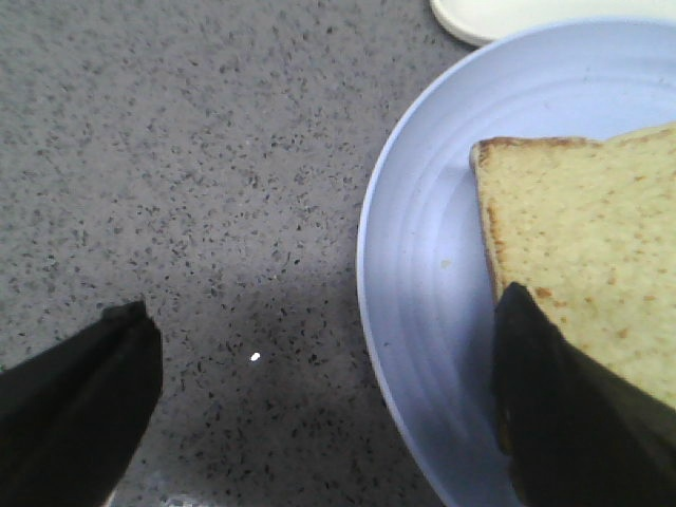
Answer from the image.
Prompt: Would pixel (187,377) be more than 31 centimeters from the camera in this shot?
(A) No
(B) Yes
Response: A

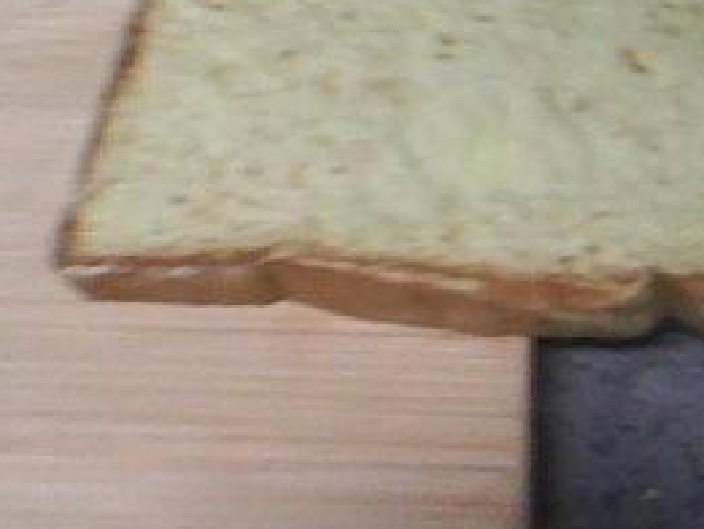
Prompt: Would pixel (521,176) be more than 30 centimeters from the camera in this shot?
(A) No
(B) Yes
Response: A

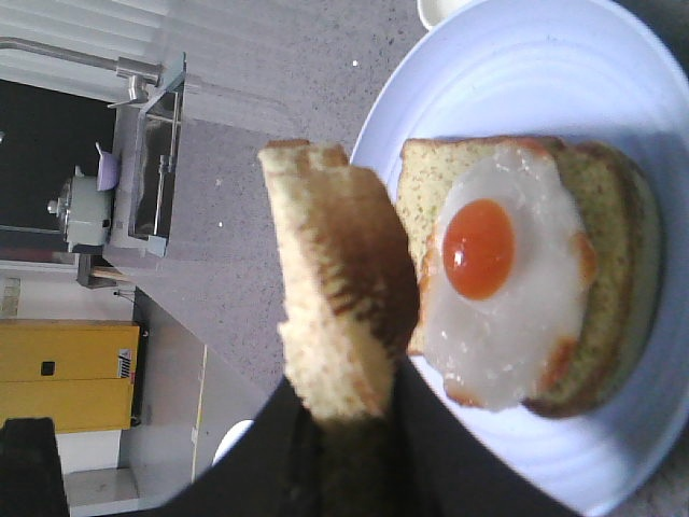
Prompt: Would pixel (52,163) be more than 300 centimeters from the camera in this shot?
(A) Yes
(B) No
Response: B

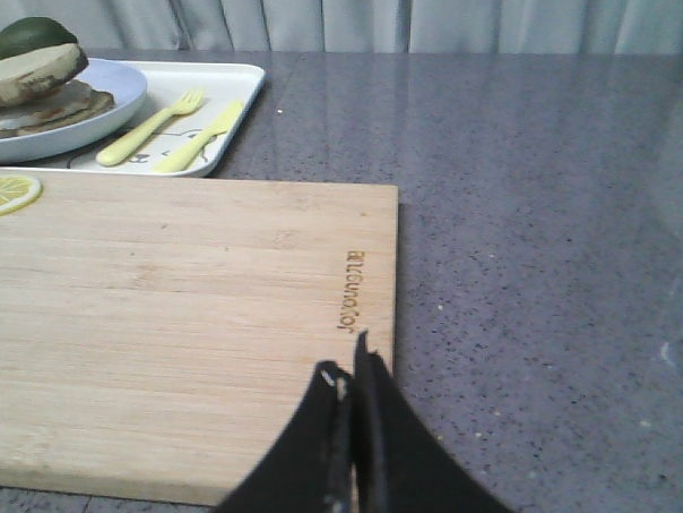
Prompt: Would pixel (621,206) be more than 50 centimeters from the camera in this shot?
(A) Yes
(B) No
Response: B

